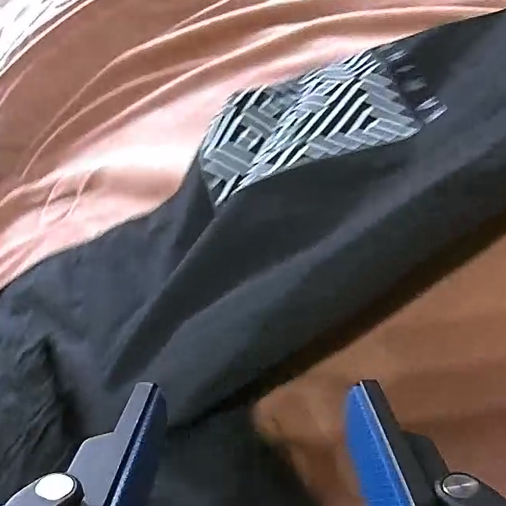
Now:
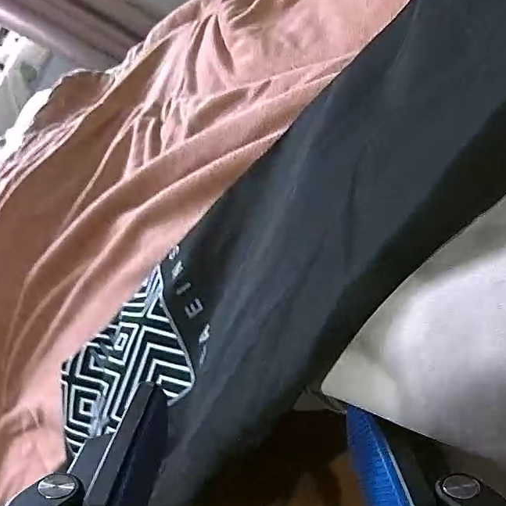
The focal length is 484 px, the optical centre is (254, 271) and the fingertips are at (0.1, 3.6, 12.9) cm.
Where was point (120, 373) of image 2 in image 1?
[321, 112]
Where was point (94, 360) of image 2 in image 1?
[271, 103]
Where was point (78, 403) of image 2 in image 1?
[239, 133]
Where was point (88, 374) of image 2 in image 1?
[261, 113]
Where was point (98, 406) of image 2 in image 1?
[274, 140]
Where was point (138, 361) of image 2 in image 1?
[347, 108]
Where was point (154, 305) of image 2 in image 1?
[370, 72]
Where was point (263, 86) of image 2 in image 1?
out of view
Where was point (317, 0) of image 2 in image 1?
out of view
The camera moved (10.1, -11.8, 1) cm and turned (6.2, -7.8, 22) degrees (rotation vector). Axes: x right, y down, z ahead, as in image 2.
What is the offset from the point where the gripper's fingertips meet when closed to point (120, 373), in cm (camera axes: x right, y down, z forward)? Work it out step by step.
Same point in image 1: (321, 112)
Lens distortion: small
With the camera's turn undone = (321, 112) rotated by (-6.2, 7.8, -22) degrees = (330, 139)
Shift in y = 139 - 373 = -234 px
Pixels from centre = 139 - 271 = -132 px
Depth = (focal length * move down - pixels from centre * move ahead) / shift = (484 * (-11.8) - (-132) * 1) / (-234) = (-5711.2 - (-132)) / (-234) = -5579.2 / (-234) = 23.8 cm
Right of the camera ~ -6.9 cm
Down from the camera ~ 5.3 cm
Offset = (right, down, depth) - fingertips = (-6.9, 5.3, 23.8) - (0.1, 3.6, 12.9) = (-7.0, 1.7, 10.9) cm
Between the fingers? no
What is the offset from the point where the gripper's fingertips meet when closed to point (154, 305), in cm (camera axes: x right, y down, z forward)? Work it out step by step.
Same point in image 1: (370, 72)
Lens distortion: too large to triangulate
Depth ~ 23.1 cm
Right of the camera = (x - centre x) * depth / focal length = (154 - 254) * 23.1 / 484 = -4.8 cm
Down from the camera = (y - centre y) * depth / focal length = (305 - 271) * 23.1 / 484 = 1.6 cm
Offset = (right, down, depth) - fingertips = (-4.8, 1.6, 23.1) - (0.1, 3.6, 12.9) = (-4.9, -2.0, 10.2) cm
Between the fingers? no
